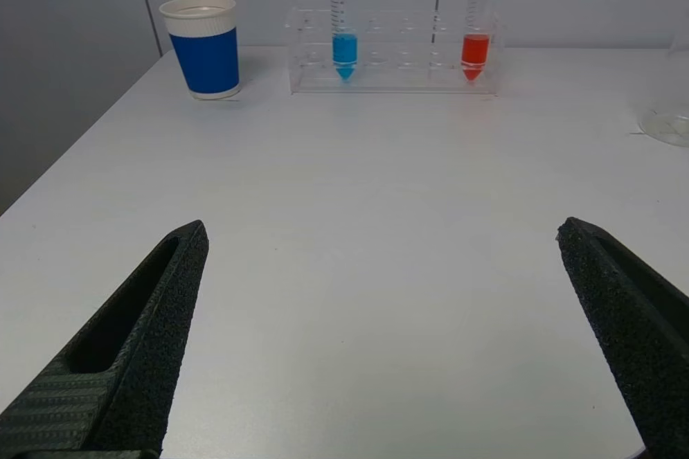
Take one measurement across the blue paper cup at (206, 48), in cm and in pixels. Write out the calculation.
Actual size ≈ 6.5 cm
Edge pixels: (175, 50), (237, 47)
Size in the image = √((237 - 175)² + (50 - 47)²) = 62 px
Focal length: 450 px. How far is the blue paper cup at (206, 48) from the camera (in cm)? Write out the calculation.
Distance from the camera = focal length · actual size / size in the image = 450 · 6.5 / 62 = 47.2 cm
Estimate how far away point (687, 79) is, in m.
0.422
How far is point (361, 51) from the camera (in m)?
0.540
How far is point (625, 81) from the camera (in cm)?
54.2
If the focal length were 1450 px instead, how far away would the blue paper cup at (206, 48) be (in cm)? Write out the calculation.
Distance from the camera = focal length · actual size / size in the image = 1450 · 6.5 / 62 = 152.0 cm
